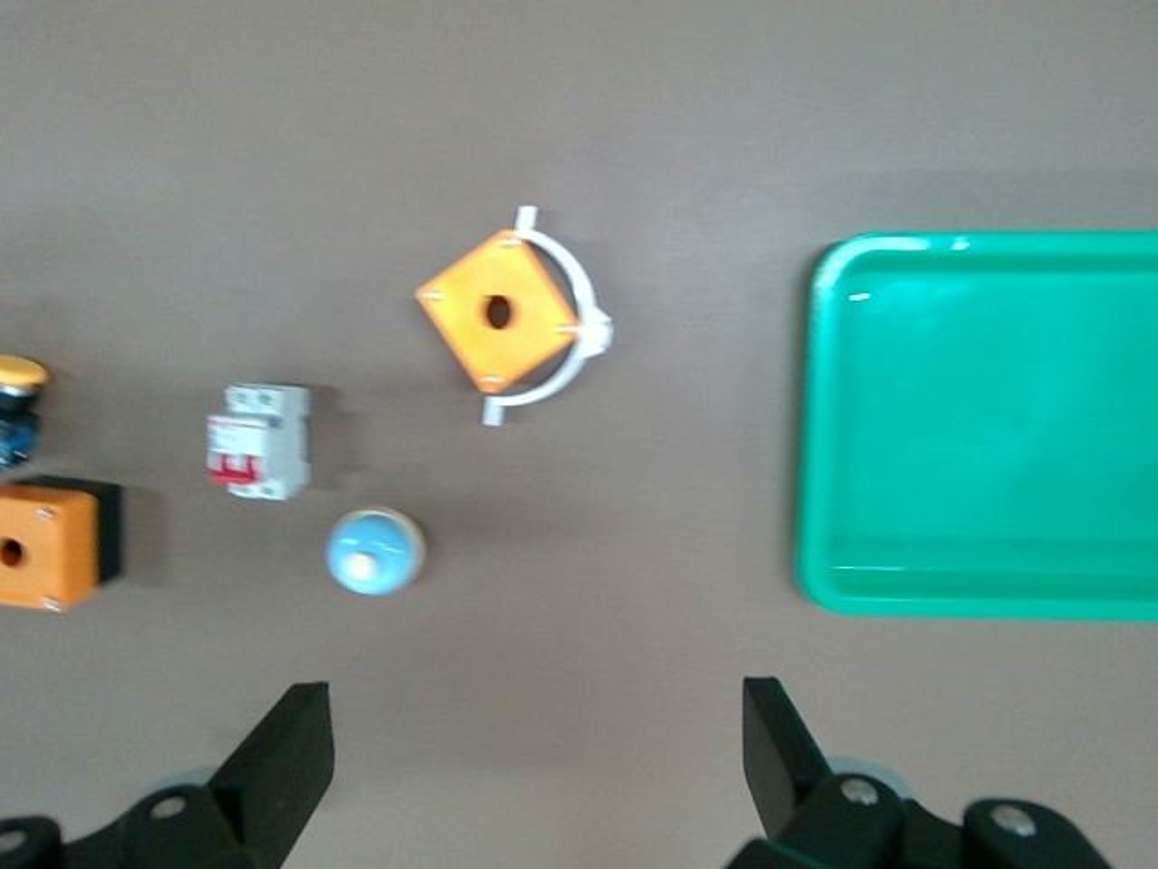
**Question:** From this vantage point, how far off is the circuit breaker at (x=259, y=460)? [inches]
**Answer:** Roughly 17.9 inches from the viewpoint.

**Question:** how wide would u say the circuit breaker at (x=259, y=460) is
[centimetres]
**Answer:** I'd put it at 6.8 centimetres.

